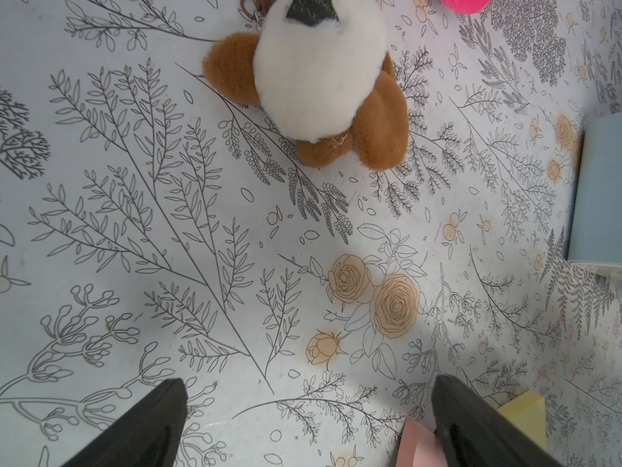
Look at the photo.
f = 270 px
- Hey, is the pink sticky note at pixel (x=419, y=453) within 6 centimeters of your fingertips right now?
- No.
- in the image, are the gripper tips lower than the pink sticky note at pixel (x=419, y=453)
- No.
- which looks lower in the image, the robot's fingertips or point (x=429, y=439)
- Point (x=429, y=439).
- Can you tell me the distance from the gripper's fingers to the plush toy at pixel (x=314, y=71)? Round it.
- 11 centimeters.
